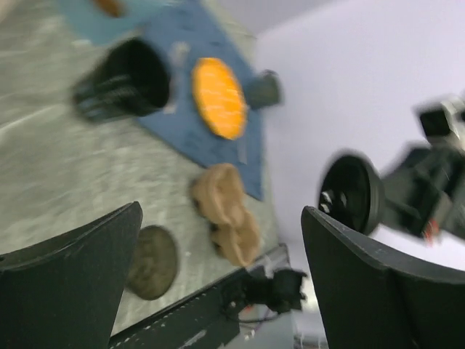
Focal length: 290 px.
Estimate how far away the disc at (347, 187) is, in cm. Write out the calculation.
True size ≈ 5.6 cm
Edge pixels: (324, 176), (382, 205)
Apparent size = √((382 - 324)² + (205 - 176)²) = 65 px
Distance = focal length · true size / apparent size = 290 · 5.6 / 65 = 25.0 cm
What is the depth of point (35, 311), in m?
0.070
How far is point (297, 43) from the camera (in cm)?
90.4
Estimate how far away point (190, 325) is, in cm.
51.0
